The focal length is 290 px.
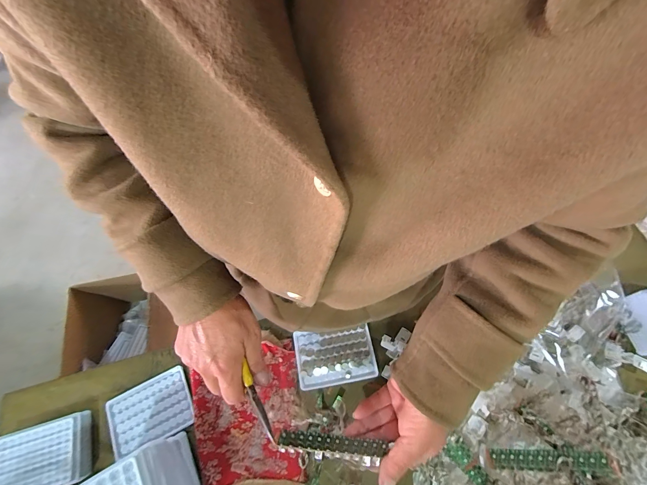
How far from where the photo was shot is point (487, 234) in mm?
169

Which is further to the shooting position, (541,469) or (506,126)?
(541,469)

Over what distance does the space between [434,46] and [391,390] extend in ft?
1.10

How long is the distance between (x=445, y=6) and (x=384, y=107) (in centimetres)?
3.6

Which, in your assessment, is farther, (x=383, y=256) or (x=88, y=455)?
(x=88, y=455)

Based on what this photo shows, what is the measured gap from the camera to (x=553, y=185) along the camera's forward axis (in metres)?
0.15

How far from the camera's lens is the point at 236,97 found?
103 mm

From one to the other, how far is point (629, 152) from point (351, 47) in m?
0.14

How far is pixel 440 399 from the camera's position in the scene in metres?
0.27

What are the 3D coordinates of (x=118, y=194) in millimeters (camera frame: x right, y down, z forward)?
(-185, -43, 262)

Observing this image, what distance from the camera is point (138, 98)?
147 millimetres

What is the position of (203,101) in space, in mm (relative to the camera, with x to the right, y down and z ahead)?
(-64, -75, 154)

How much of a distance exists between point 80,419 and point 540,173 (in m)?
0.66

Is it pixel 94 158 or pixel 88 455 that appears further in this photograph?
pixel 88 455

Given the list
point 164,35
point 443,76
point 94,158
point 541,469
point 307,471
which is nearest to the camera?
point 443,76

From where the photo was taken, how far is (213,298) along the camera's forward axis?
0.29 m

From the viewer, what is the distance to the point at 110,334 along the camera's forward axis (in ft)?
3.68

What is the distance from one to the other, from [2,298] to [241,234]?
179.9 cm

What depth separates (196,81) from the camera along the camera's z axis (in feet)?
0.49

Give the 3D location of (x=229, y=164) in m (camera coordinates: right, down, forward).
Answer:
(-0.055, -0.046, 0.172)

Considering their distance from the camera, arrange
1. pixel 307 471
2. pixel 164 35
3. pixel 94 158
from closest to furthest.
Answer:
pixel 164 35, pixel 94 158, pixel 307 471

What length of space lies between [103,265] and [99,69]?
5.256 feet

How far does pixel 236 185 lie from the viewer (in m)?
0.18
